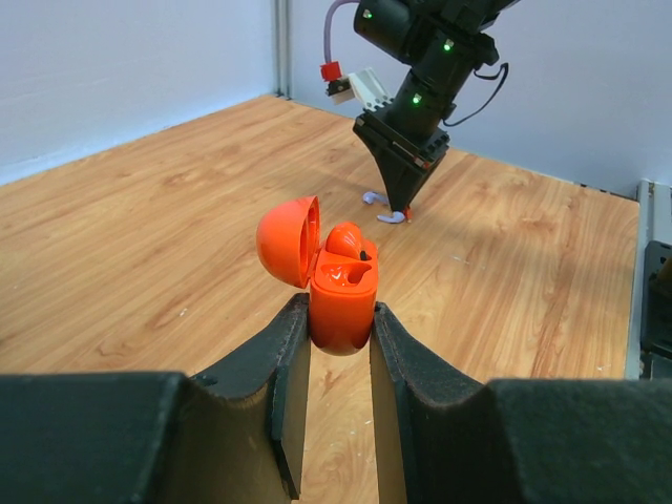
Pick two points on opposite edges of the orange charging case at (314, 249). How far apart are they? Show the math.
True size ≈ 4.7 cm
Endpoints: (284, 203), (369, 332)
Apparent size = √((369 − 284)² + (332 − 203)²) = 154 px
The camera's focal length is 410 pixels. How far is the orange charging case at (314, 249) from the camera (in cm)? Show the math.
Depth = focal length × true size ÷ apparent size = 410 × 4.7 ÷ 154 = 12.5 cm
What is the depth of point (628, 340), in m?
0.378
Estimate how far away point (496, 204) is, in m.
0.560
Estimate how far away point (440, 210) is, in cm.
53.8
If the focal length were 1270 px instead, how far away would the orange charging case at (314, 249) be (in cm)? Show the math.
Depth = focal length × true size ÷ apparent size = 1270 × 4.7 ÷ 154 = 38.8 cm
